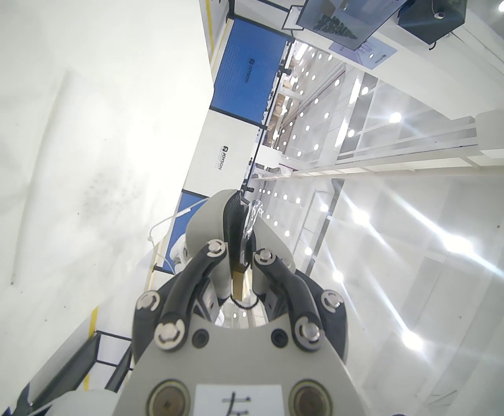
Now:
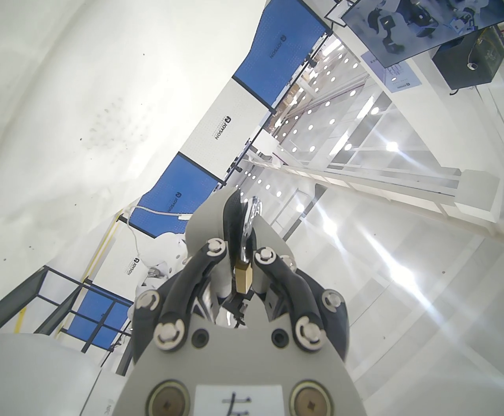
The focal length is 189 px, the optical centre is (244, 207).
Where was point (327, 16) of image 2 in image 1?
[284, 27]
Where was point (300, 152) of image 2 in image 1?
[305, 154]
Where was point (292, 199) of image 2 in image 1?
[313, 201]
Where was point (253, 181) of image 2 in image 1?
[269, 196]
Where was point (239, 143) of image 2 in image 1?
[243, 166]
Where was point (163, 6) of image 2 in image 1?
[106, 103]
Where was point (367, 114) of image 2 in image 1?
[358, 96]
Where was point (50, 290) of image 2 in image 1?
[107, 353]
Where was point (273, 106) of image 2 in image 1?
[263, 122]
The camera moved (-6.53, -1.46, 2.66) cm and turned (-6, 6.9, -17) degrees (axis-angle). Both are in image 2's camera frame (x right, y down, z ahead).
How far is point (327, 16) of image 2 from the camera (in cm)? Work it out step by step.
In image 1: (284, 27)
Lens distortion: too large to triangulate
Depth by eye ≈ 212.7 cm
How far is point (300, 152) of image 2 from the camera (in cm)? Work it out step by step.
In image 1: (305, 154)
Lens distortion: small
Without the rotation = (305, 154) rotated by (6, -6.9, 17) degrees = (298, 152)
Disparity in x = 298 - 300 = -2 px, too small to triangulate
Depth by eye ≈ 890.8 cm
